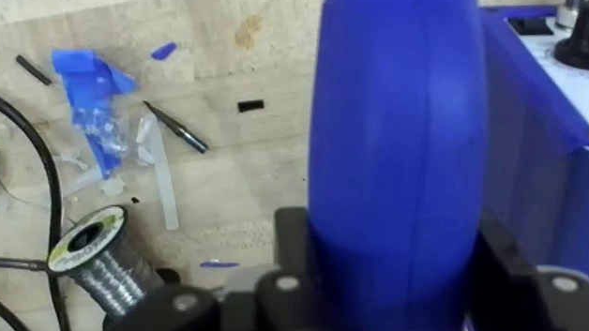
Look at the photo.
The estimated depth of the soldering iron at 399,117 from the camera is 13.7 centimetres.
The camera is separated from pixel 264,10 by 33.8 centimetres.
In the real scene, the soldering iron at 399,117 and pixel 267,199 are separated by 26.2 centimetres, point to point.
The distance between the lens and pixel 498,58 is 29.0 centimetres.
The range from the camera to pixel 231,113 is 36.6 centimetres.
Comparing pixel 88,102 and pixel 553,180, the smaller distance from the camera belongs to pixel 553,180.
